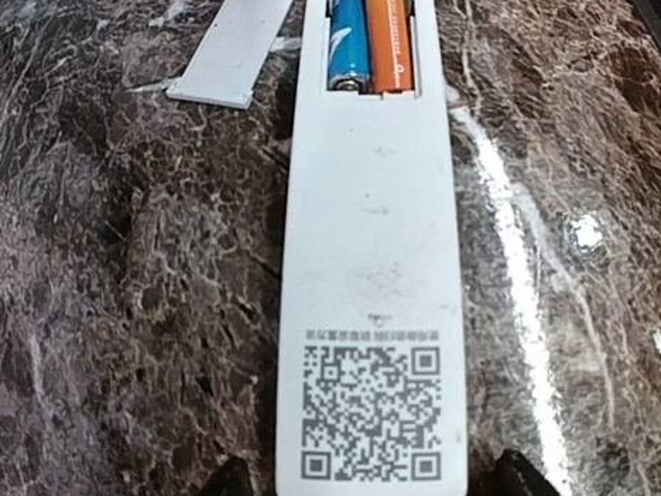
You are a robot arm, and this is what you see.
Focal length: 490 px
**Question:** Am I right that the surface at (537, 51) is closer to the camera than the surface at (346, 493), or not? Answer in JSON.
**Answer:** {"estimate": false}

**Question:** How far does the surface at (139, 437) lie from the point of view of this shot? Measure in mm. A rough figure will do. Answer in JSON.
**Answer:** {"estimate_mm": 106}

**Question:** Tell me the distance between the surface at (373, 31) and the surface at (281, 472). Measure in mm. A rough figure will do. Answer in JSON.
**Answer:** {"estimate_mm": 103}

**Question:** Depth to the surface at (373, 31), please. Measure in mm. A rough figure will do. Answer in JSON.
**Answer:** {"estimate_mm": 115}

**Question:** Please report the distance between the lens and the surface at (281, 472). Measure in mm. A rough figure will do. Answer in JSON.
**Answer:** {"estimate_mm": 82}

